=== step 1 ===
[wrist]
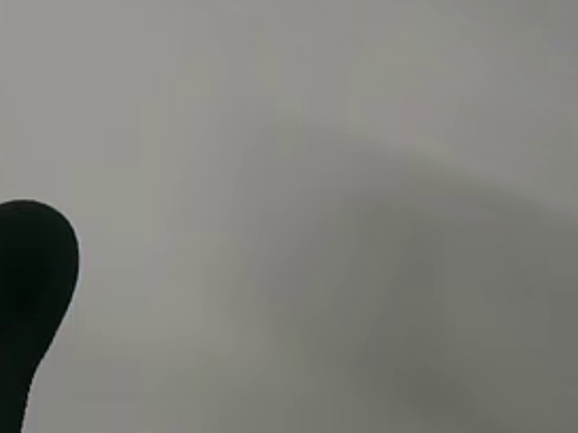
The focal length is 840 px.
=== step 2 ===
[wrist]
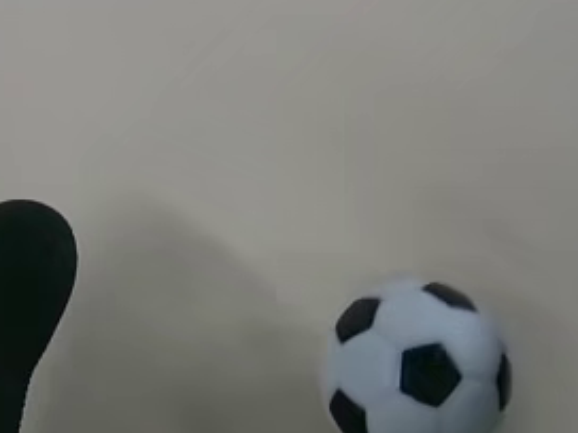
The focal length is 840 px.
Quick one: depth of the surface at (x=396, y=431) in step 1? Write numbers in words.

Thirteen centimetres.

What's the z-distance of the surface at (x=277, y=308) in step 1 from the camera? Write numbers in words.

Fourteen centimetres.

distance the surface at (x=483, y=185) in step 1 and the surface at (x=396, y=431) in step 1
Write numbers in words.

Five centimetres.

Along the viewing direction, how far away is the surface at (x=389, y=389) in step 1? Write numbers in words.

Thirteen centimetres.

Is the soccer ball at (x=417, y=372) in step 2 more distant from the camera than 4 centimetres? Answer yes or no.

Yes.

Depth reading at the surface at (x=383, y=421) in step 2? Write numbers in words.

Ten centimetres.

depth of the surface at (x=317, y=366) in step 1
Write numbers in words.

Thirteen centimetres.

